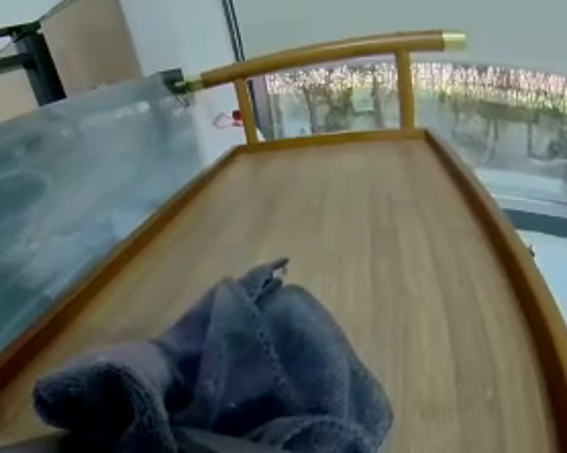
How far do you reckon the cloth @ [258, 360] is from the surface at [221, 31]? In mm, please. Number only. 716
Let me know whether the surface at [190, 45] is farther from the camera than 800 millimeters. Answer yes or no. no
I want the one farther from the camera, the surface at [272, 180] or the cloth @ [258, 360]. surface at [272, 180]
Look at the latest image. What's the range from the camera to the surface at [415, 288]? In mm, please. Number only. 194
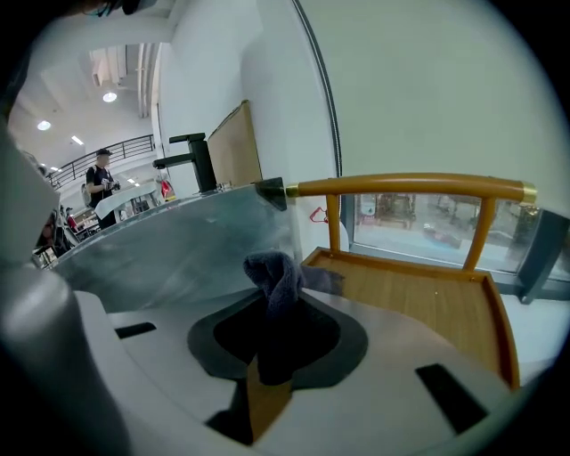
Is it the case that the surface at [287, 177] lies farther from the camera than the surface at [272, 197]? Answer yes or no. yes
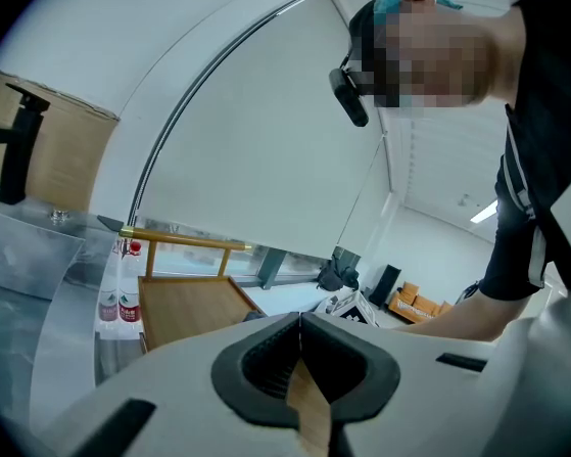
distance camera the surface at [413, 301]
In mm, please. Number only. 2728
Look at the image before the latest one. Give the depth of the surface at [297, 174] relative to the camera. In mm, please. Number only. 285
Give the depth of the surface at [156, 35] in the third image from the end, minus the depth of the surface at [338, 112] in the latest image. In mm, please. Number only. -520
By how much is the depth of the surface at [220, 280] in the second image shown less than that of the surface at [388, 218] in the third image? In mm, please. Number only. 2943
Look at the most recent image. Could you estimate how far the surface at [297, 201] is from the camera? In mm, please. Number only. 1030
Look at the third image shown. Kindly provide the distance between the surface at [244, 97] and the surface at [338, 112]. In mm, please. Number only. 788
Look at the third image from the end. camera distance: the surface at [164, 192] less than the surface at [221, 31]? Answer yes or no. yes
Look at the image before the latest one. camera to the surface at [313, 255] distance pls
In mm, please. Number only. 237
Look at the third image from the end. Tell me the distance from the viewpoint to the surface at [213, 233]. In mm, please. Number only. 275
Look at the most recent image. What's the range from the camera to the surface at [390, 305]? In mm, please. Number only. 2832
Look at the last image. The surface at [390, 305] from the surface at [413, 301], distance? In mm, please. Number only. 614
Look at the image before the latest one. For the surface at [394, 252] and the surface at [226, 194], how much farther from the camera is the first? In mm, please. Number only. 327
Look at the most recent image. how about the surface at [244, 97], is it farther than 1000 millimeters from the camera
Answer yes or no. no
